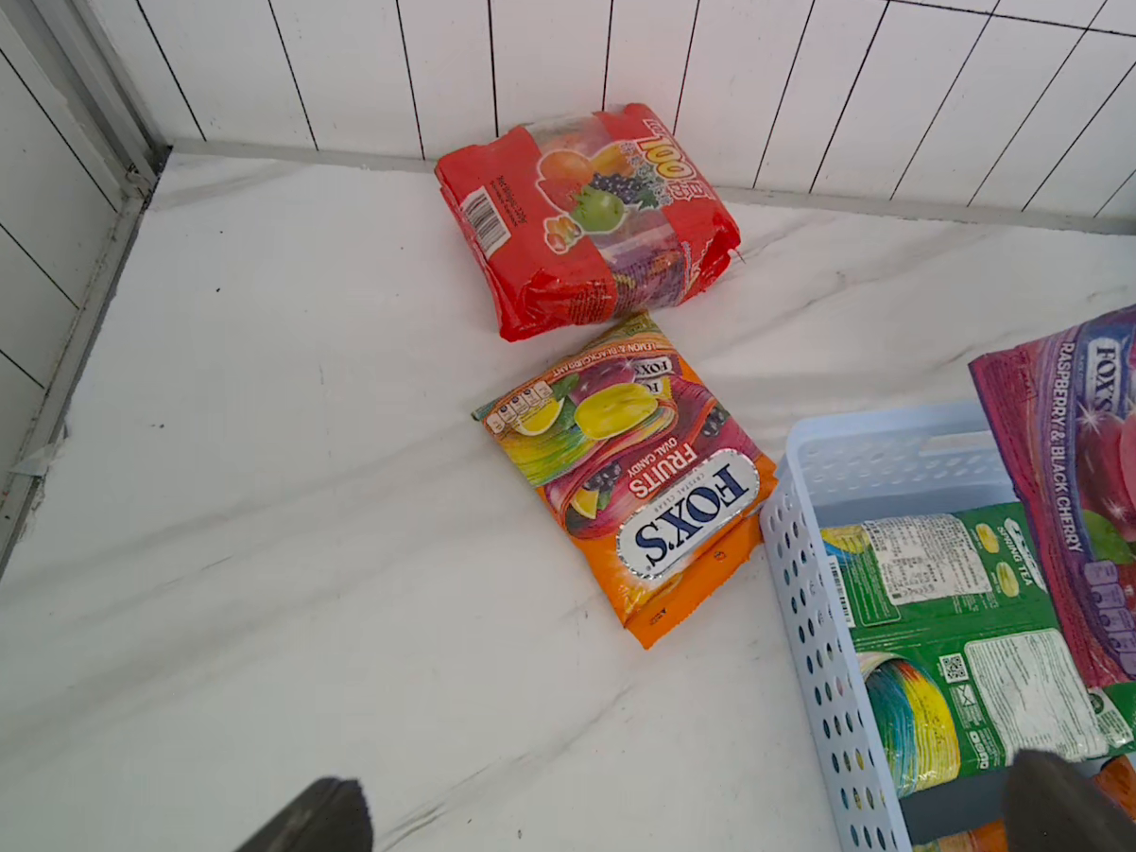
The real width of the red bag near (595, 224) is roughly fifteen centimetres.
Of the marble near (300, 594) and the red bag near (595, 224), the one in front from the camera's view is the marble.
